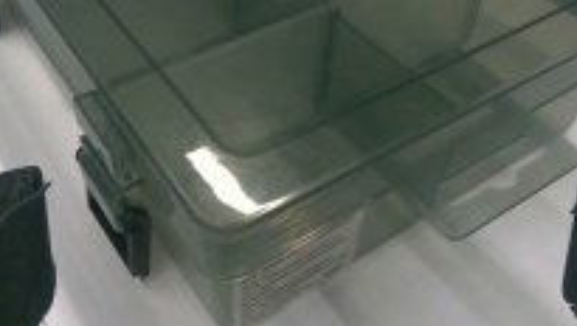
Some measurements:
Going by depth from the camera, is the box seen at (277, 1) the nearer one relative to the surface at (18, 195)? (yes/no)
No.
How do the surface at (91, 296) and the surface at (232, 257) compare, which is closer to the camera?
The surface at (232, 257).
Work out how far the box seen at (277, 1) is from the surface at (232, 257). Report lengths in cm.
Around 9.6cm.
